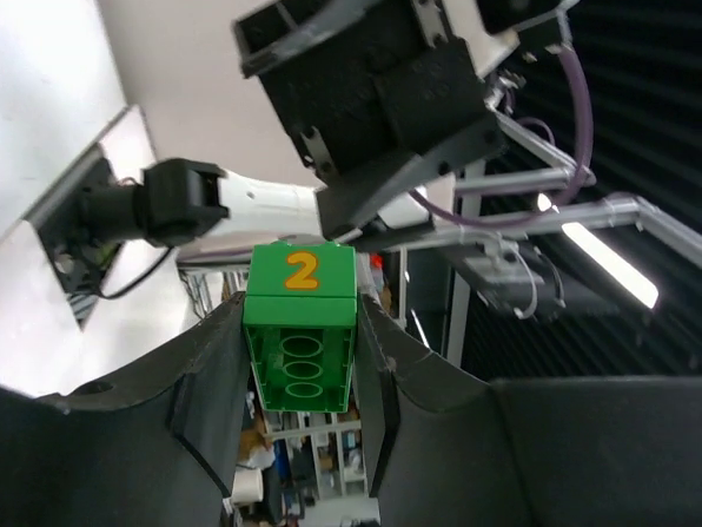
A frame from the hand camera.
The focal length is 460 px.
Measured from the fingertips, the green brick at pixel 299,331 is 0.014 meters away.
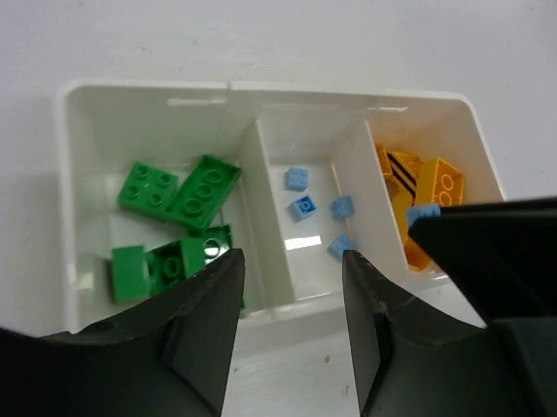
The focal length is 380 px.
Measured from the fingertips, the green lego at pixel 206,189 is 0.155 meters away.
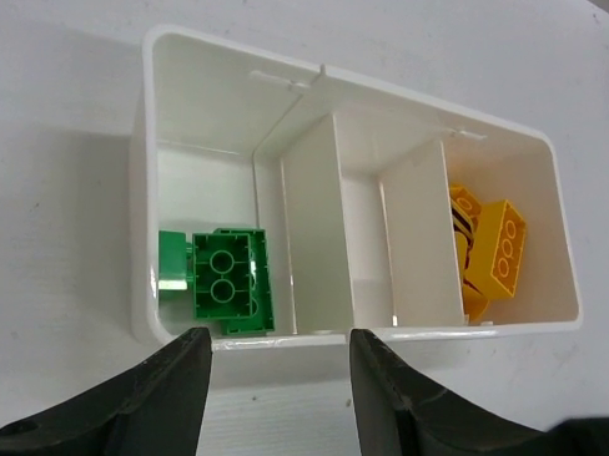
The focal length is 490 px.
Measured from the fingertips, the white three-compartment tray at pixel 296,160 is 0.192 meters away.
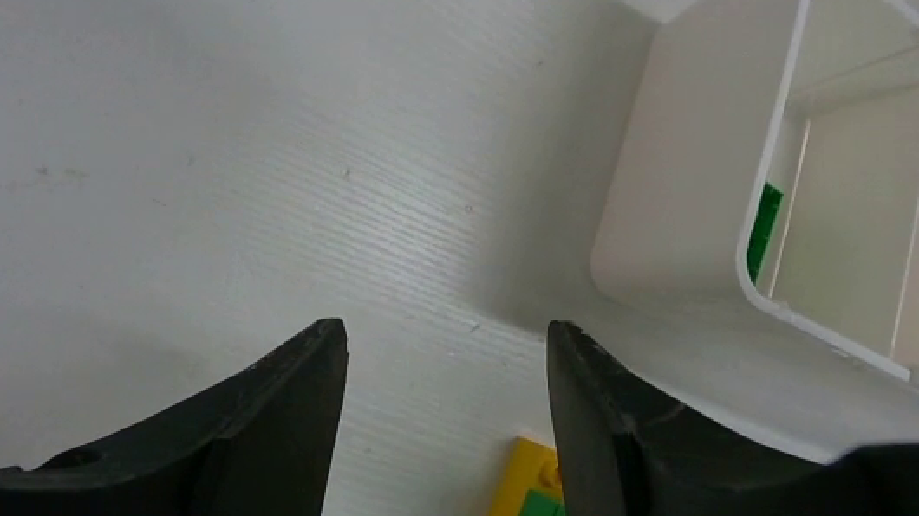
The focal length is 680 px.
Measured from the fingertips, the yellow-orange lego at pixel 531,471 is 0.118 meters away.
